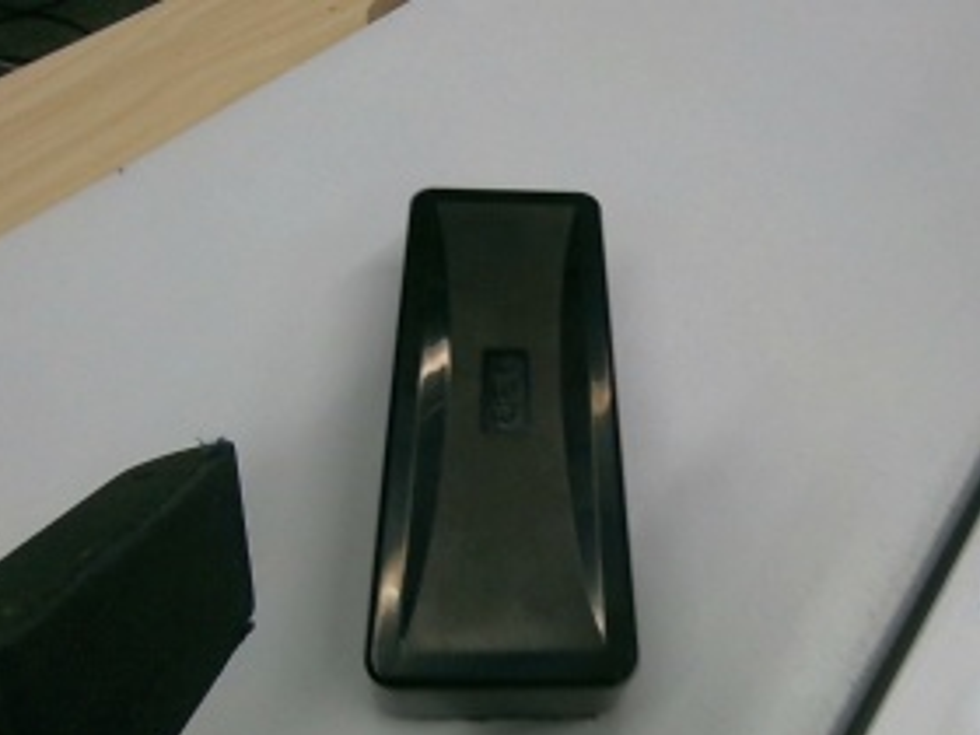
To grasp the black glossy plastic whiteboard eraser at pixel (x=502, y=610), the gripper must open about 1.9 inches.
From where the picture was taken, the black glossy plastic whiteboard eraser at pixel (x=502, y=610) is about 5.7 inches away.
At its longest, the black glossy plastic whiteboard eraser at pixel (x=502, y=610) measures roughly 4.9 inches.
